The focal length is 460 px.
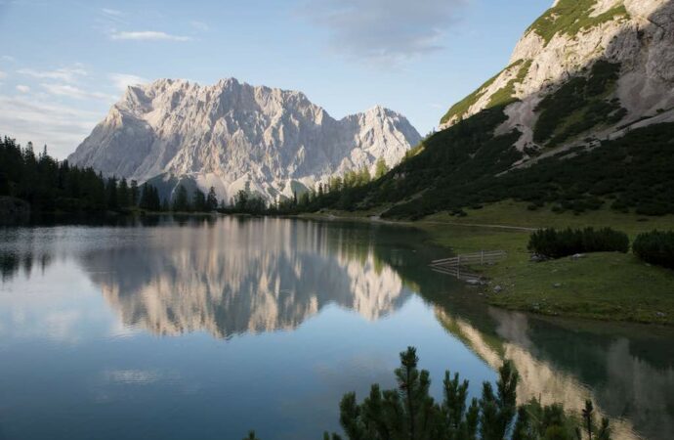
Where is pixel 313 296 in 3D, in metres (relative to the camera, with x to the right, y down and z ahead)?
(-1.78, 5.70, 34.38)

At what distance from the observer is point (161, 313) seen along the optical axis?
2734 cm

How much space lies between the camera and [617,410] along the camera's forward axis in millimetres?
15180

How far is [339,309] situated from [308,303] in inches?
94.4

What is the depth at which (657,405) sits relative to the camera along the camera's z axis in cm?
1559

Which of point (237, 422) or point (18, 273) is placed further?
point (18, 273)

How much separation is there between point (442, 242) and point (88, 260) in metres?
47.1

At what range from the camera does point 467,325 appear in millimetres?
25672

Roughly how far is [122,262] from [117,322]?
2289 centimetres

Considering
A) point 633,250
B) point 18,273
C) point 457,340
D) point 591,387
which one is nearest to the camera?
point 591,387

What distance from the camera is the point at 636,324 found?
2491 centimetres

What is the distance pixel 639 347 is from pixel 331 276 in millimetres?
26353

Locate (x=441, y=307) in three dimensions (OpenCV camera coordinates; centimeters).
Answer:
(681, 572, 3023)

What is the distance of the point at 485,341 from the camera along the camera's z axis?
22.5 m

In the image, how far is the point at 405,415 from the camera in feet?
26.0

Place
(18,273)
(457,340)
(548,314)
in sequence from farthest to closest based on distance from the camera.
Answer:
(18,273), (548,314), (457,340)

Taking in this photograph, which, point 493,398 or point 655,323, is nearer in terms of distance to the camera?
point 493,398

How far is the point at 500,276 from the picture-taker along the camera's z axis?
37781 mm

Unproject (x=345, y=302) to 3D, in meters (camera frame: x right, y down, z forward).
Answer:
(0.59, 5.89, 33.00)

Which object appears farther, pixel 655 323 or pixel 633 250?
pixel 633 250

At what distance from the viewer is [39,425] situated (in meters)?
13.7

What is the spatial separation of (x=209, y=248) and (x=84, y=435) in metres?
48.4

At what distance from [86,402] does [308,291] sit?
70.4 feet
